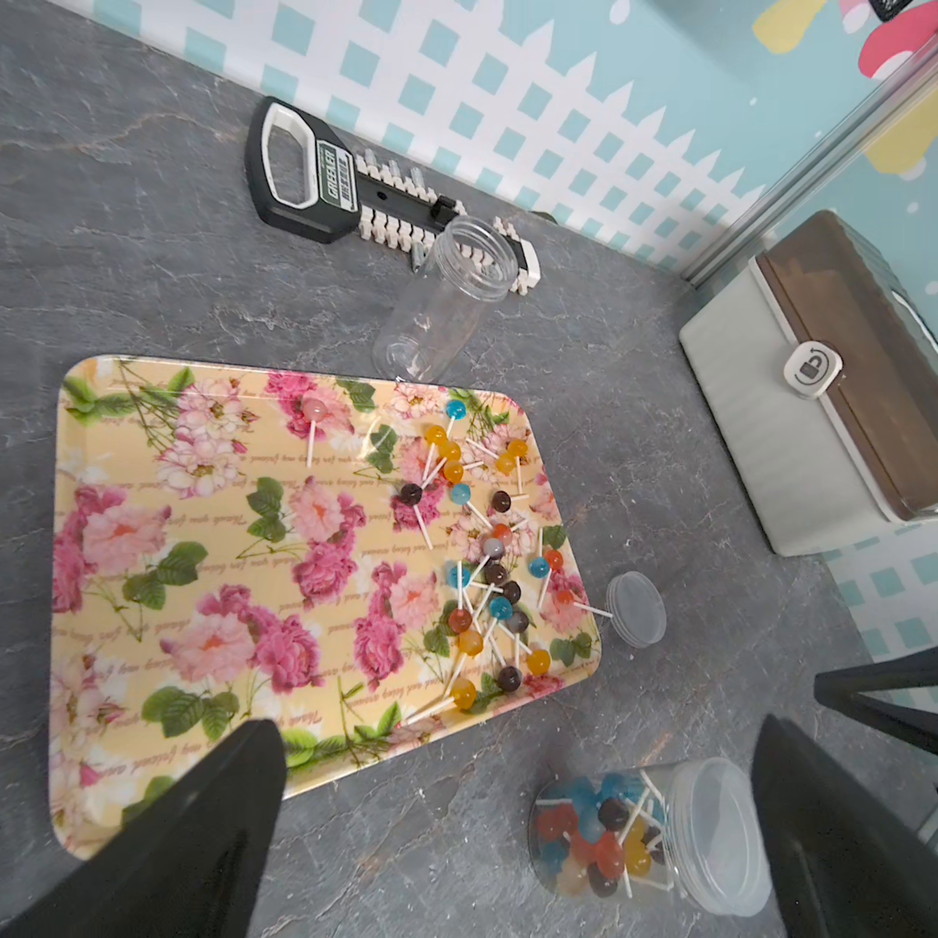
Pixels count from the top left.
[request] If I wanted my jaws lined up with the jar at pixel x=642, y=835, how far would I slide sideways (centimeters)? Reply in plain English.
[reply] Taken left-right from the claw, the jar at pixel x=642, y=835 is located 6.1 centimeters right.
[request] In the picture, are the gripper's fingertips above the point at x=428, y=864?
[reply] Yes.
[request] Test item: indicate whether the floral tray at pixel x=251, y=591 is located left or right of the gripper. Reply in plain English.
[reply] In this image, the floral tray at pixel x=251, y=591 sits on the gripper's left.
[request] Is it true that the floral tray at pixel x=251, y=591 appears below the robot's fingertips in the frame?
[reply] No.
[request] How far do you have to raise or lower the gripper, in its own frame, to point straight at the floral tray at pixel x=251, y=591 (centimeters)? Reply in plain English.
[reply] The gripper's vertical error to the floral tray at pixel x=251, y=591, expressed in its own frame, is 9.2 centimeters down.
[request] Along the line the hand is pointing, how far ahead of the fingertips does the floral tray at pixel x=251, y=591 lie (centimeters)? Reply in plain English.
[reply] The axial distance from the jaws to the floral tray at pixel x=251, y=591 is 14.8 centimeters.
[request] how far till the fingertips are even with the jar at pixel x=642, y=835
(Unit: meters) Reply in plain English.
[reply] The approach-axis offset between the TCP and the jar at pixel x=642, y=835 is 0.083 meters.
